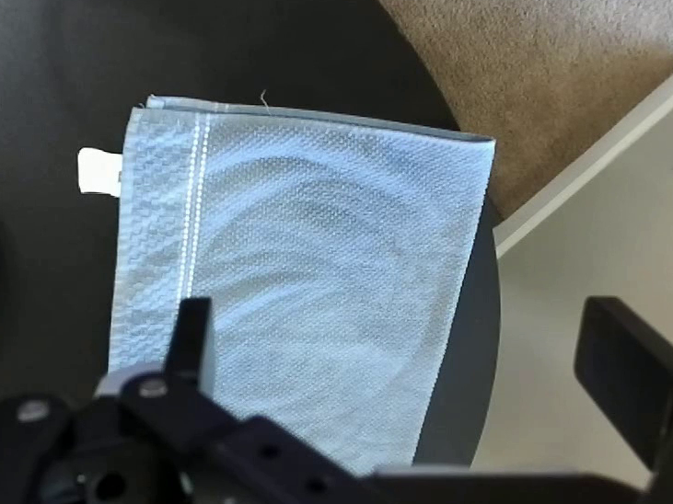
**Question:** Work out how far the pale baseboard at x=600, y=154 is from the camera's viewpoint. No need to be exact.
**Answer:** 56 inches

**Question:** Estimate depth: pixel x=584, y=272. No need to be exact.
**Answer:** 50 inches

**Question:** How far apart, point to point, are pixel x=218, y=222 and the pale baseboard at x=600, y=154? No need to be exact.
**Answer:** 43 inches

**Question:** What is the direct line distance between pixel x=365, y=94 and pixel x=215, y=315? No need to be exact.
**Answer:** 9 inches

**Question:** Guess how far pixel x=574, y=10 is from the lens. No need to be exact.
**Answer:** 53 inches

**Question:** Does pixel x=365, y=94 fall at a range of less than 10 inches from the camera? Return a boolean.
**Answer:** False

**Question:** How far apart, point to point, are pixel x=574, y=10 and pixel x=411, y=207? No need to be exact.
**Answer:** 38 inches

**Question:** Report the point-to-point distance between pixel x=110, y=269 and pixel x=584, y=272. No need to be exact.
**Answer:** 37 inches

